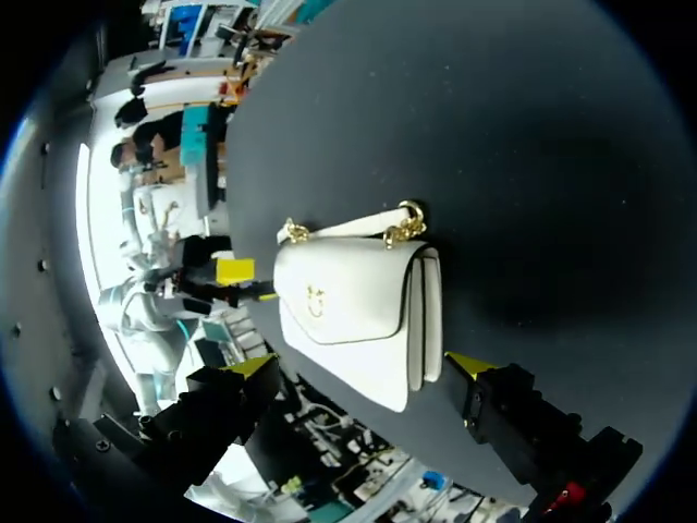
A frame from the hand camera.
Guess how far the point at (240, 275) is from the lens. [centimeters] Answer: Roughly 21.9 cm from the viewpoint.
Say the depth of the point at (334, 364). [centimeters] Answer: I'd estimate 21.5 cm.
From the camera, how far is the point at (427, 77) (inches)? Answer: Roughly 5.1 in.
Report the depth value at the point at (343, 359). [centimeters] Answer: It's about 20.1 cm away.
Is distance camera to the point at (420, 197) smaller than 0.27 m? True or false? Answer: true
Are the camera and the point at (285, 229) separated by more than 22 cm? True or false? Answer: true
